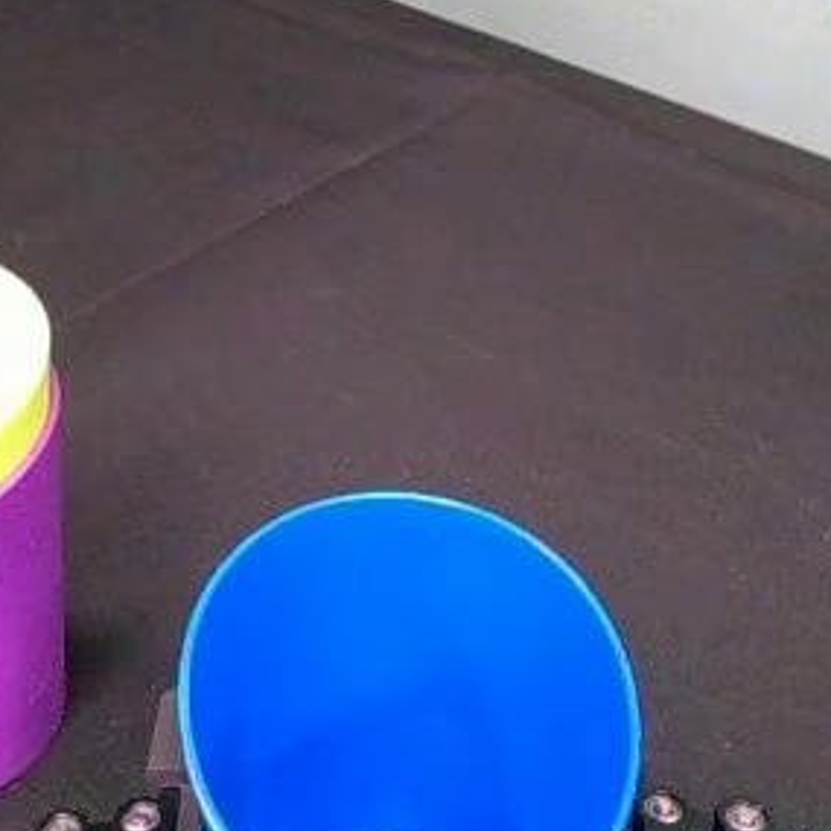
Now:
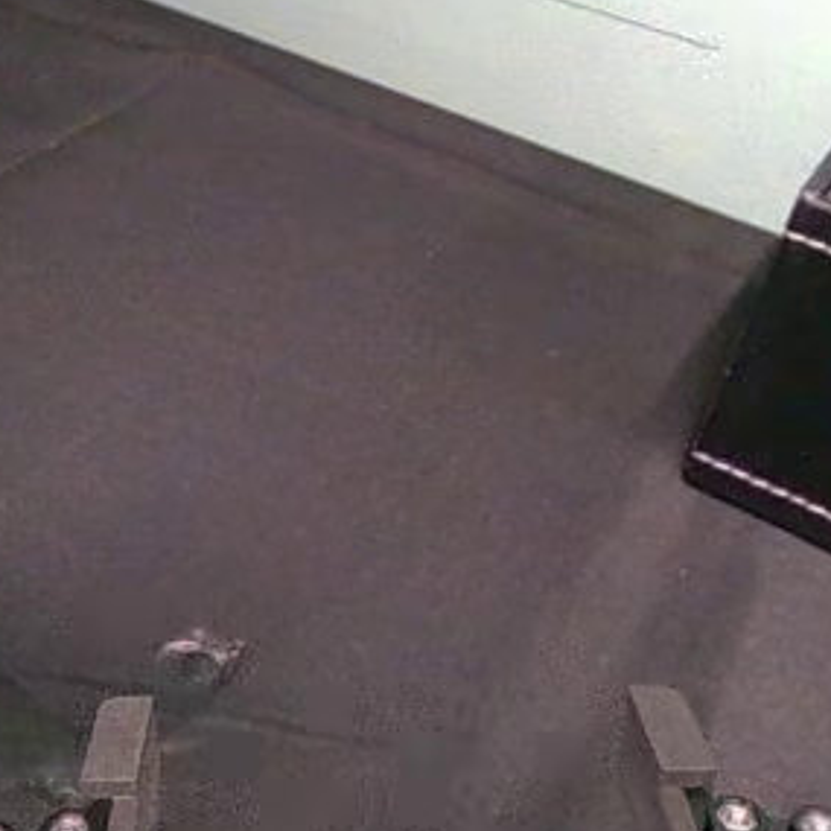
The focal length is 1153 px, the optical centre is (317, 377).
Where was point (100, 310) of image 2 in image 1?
[414, 339]
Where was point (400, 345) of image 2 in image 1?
[751, 397]
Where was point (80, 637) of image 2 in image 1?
hidden
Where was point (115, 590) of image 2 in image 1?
hidden
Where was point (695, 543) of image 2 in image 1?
out of view
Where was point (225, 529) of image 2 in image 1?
hidden
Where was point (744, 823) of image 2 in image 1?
on the gripper
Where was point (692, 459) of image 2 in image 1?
out of view
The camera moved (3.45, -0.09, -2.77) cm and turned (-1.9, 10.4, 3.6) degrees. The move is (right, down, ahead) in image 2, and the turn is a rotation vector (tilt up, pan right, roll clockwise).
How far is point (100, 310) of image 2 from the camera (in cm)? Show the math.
Same point in image 1: (414, 339)
Lens distortion: small
Without the rotation = (414, 339) rotated by (1.9, -10.4, -3.6) degrees = (200, 301)
Shift in x = 200 - 100 = 100 px
Pixels from centre = 200 - 317 = -117 px
Depth = (focal length * move right - pixels from centre * move ahead) / shift = (1153 * 3.45 - (-117) * (-2.77)) / 100 = (3977.85 - 324.09) / 100 = 3653.76 / 100 = 36.5 cm
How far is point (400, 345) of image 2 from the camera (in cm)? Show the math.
Same point in image 1: (751, 397)
Lens distortion: small
Without the rotation = (751, 397) rotated by (1.9, -10.4, -3.6) degrees = (524, 339)
Shift in x = 524 - 400 = 124 px
Pixels from centre = 524 - 317 = 207 px
Depth = (focal length * move right - pixels from centre * move ahead) / shift = (1153 * 3.45 - 207 * (-2.77)) / 124 = (3977.85 - (-573.39)) / 124 = 4551.24 / 124 = 36.7 cm
